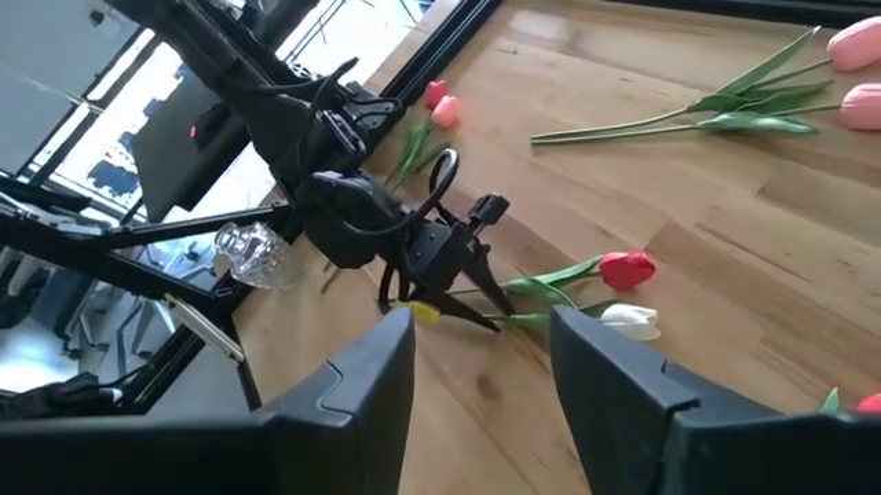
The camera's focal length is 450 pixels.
Question: Should someone behind the camera, looking the same way, grab the pink tulip at [855, 46] with their left or right hand if they want to reach across their body?
Answer: left

Question: If every pixel's x is replaced by image width minus x, does the red tulip at [625, 267] then sit to the right or left of the pink tulip at [855, 46]?
Answer: right

Question: To centre the red tulip at [625, 267] in a zoomed-in view, which direction should the image itself be dragged, left or right?
Answer: left

Question: With y measured upward from the image's bottom edge, which of the red tulip at [625, 267] or the pink tulip at [855, 46] comes first when sorting by y ascending?
Answer: the red tulip

